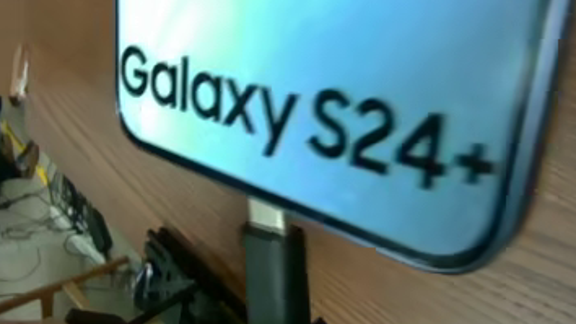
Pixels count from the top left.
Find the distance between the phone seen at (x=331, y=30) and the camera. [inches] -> 2.6 inches
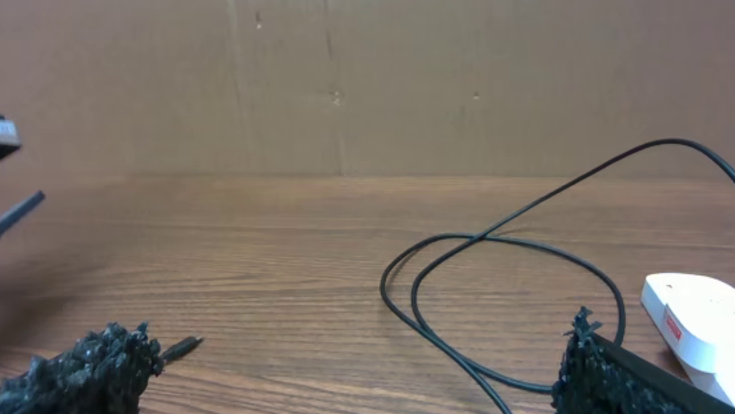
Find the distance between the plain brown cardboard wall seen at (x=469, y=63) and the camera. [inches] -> 22.0 inches
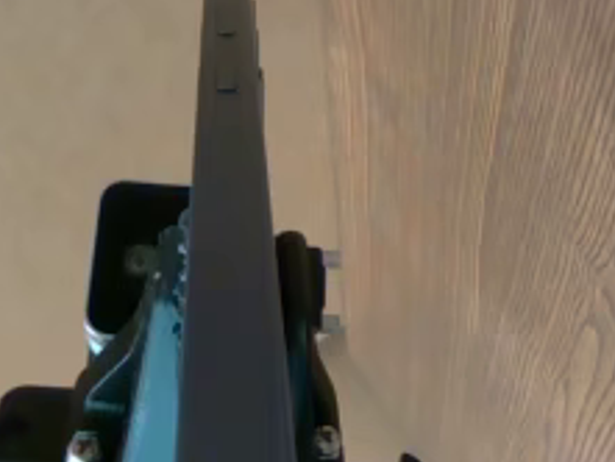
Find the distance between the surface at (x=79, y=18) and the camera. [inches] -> 19.4 inches
